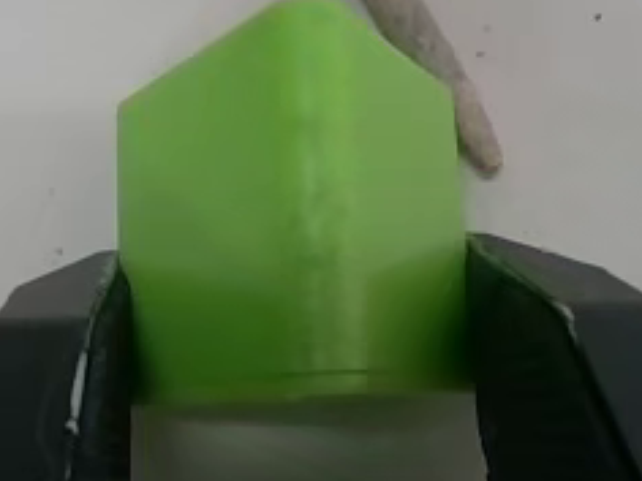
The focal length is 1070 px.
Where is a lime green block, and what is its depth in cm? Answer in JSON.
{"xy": [292, 202], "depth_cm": 7.7}
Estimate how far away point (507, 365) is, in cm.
8.3
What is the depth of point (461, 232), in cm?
9.4
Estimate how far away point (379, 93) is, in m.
0.084
